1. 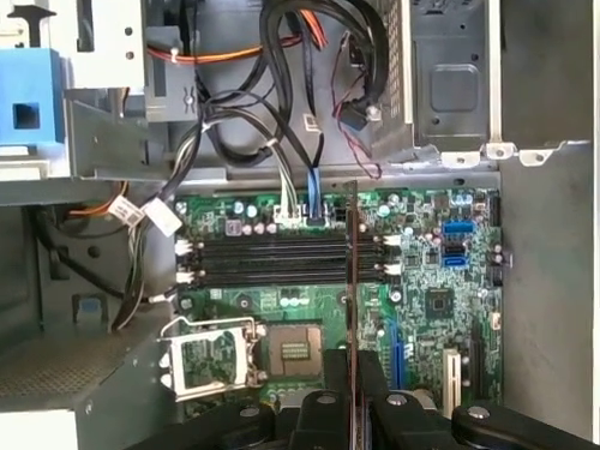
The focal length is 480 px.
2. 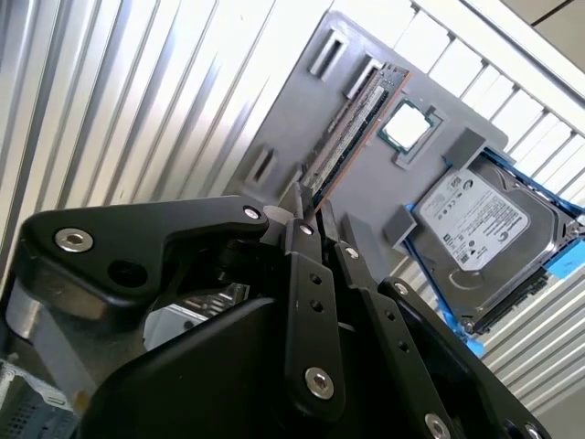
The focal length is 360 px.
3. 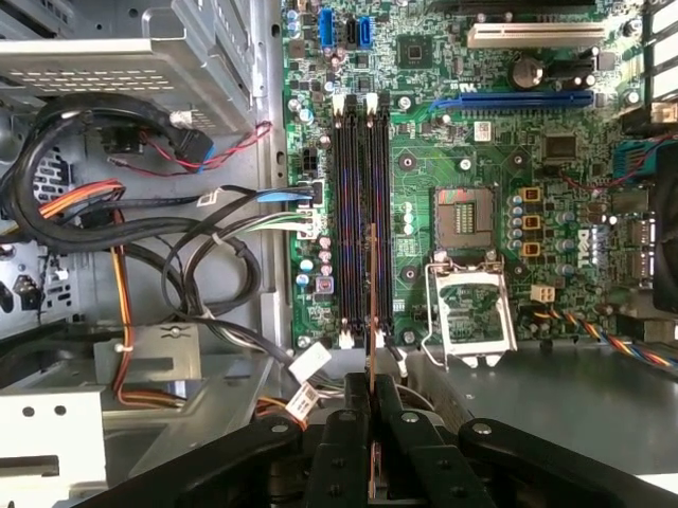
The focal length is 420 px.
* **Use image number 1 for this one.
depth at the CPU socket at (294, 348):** 0.36 m
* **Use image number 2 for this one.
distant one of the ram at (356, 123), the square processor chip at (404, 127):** the square processor chip
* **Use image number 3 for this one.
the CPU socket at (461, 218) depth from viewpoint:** 0.28 m
